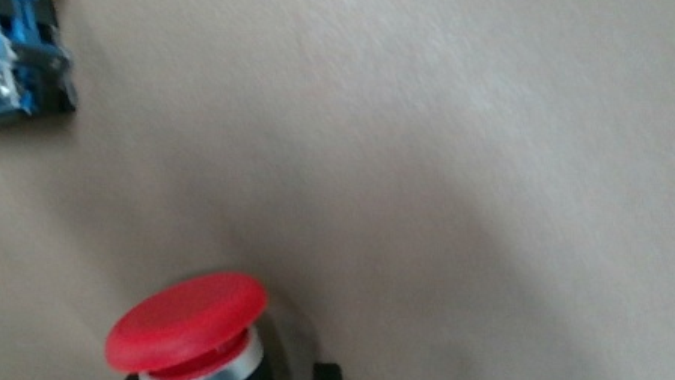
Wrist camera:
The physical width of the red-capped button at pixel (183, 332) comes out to 38 mm.
